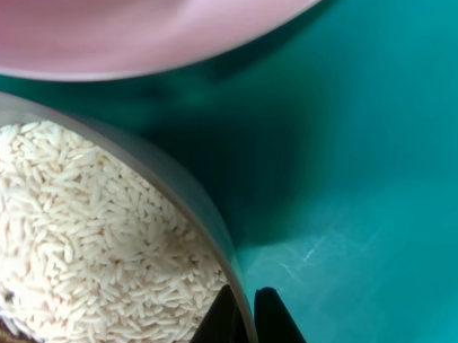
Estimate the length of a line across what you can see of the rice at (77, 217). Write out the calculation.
Actual size: about 5.5 cm
Endpoints: (22, 332), (108, 154)
Size in the image = sqrt((108 - 22)^2 + (332 - 154)^2) = 198 px
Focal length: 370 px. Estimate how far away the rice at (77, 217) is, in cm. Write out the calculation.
Distance from the camera = focal length * actual size / size in the image = 370 * 5.5 / 198 = 10.3 cm
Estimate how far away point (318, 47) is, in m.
0.100
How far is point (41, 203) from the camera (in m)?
0.096
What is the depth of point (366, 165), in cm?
10.9
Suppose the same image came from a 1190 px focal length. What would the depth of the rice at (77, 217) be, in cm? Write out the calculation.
Distance from the camera = focal length * actual size / size in the image = 1190 * 5.5 / 198 = 33.1 cm
